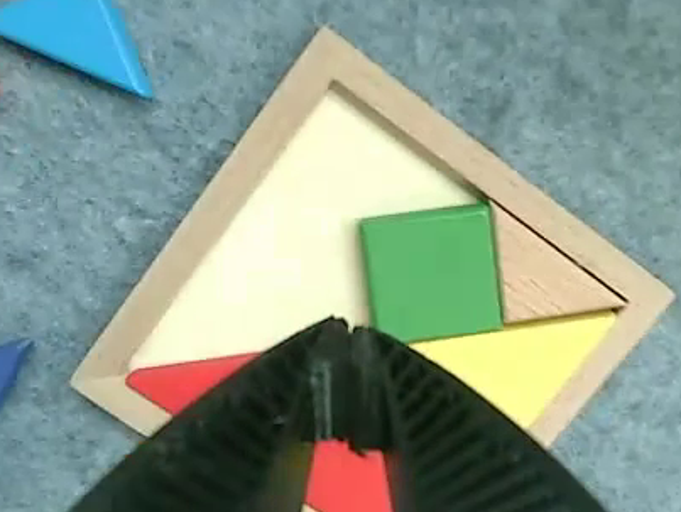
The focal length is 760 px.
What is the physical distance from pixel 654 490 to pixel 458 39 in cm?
14.5

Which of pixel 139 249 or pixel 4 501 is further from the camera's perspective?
pixel 4 501

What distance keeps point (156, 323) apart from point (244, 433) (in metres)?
0.123

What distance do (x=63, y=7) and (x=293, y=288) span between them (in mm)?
94

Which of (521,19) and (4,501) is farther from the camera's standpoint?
(4,501)

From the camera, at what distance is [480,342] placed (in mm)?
210

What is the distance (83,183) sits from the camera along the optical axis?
0.707ft

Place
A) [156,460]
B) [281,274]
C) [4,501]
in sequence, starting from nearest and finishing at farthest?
1. [156,460]
2. [281,274]
3. [4,501]

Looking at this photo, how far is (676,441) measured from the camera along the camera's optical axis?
0.733ft

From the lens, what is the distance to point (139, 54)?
20.5 cm

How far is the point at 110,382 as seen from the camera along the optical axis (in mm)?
220

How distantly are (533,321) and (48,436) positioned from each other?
144 millimetres

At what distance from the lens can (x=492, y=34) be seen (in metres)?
0.198

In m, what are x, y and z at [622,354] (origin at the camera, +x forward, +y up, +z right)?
(0.209, -0.027, 0.078)

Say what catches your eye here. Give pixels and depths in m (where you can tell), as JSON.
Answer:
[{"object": "plain wood-coloured triangle", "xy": [550, 274], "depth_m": 0.204}, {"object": "square wooden tray", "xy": [215, 217], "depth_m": 0.207}, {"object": "red triangle", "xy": [188, 384]}, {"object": "yellow triangle", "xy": [517, 359], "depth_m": 0.211}, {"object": "green square", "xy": [431, 274], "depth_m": 0.205}, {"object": "light blue triangle", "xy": [70, 29], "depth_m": 0.196}]

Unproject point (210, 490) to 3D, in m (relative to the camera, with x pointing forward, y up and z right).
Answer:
(0.091, -0.027, -0.015)

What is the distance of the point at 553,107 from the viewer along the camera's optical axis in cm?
20.2

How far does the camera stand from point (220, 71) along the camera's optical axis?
8.07 inches
